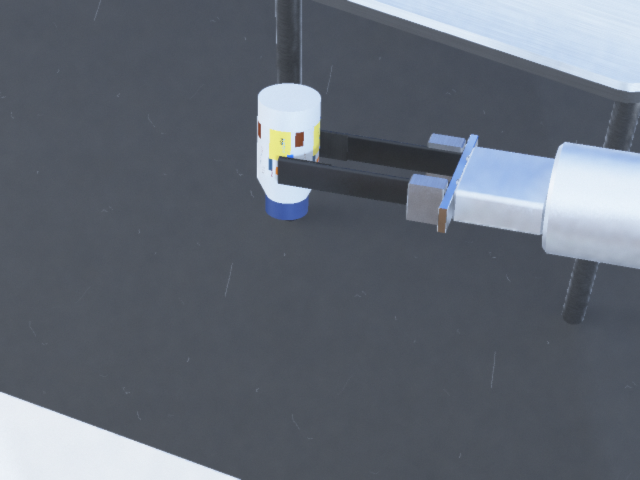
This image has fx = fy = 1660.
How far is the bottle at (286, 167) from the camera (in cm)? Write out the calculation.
Actual size ≈ 9.4 cm
Endpoints: (285, 219), (289, 83)
Size in pixels = sqrt((289 - 285)^2 + (219 - 83)^2) = 136 px
Distance = focal length * actual size / size in pixels = 1660 * 9.4 / 136 = 114.7 cm
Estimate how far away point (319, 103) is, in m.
1.115
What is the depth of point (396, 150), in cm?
114.3
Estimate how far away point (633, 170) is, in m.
1.065
